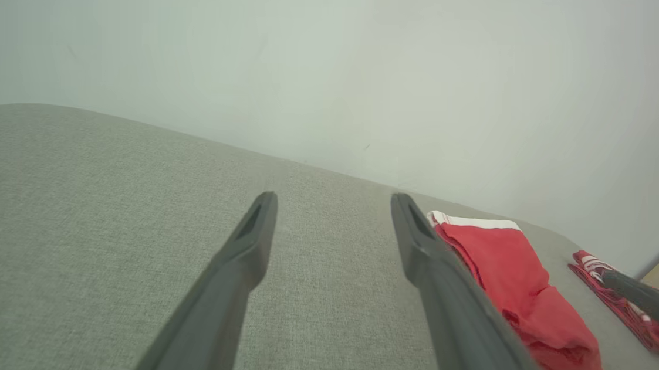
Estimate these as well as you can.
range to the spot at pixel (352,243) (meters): 0.304
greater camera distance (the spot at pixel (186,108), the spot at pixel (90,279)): spot at pixel (186,108)
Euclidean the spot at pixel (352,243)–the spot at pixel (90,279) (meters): 0.224
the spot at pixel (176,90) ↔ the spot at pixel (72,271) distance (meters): 0.461
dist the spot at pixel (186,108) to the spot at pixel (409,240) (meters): 0.602
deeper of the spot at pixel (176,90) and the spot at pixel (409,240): spot at pixel (176,90)
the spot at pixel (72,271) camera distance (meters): 0.182
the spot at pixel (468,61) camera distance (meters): 0.601
